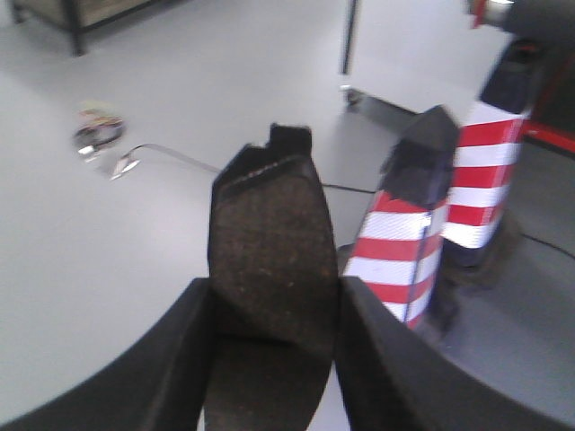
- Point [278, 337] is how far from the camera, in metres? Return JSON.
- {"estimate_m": 0.121}
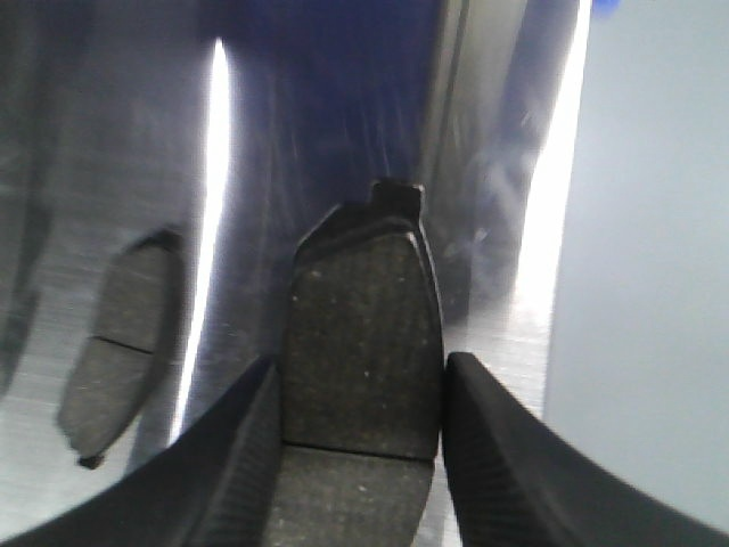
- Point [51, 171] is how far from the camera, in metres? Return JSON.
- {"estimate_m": 0.292}
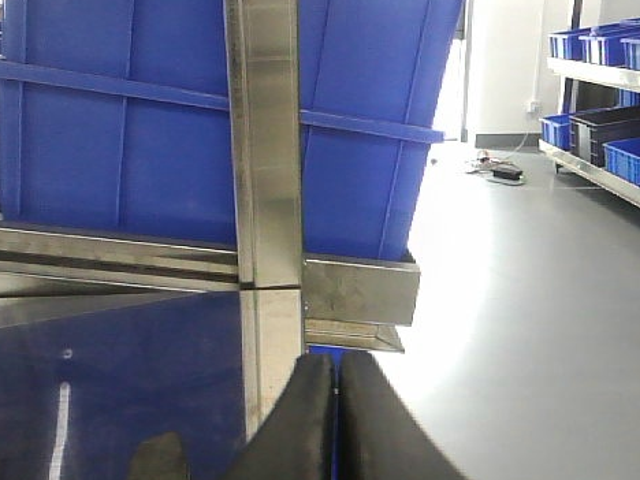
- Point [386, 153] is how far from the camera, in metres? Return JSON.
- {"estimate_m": 0.727}
